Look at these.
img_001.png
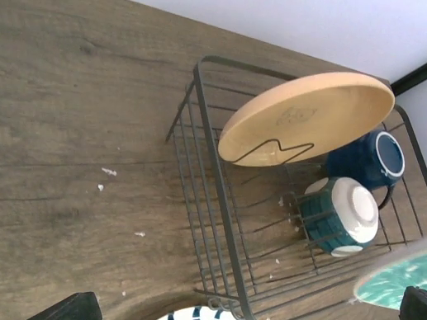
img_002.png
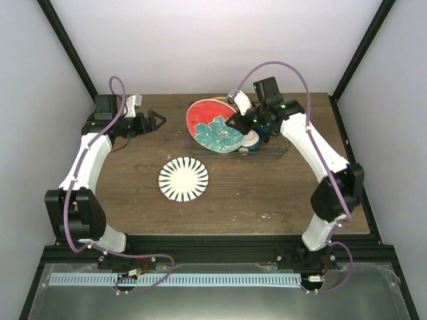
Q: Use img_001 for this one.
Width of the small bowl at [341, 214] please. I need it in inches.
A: 4.3 inches
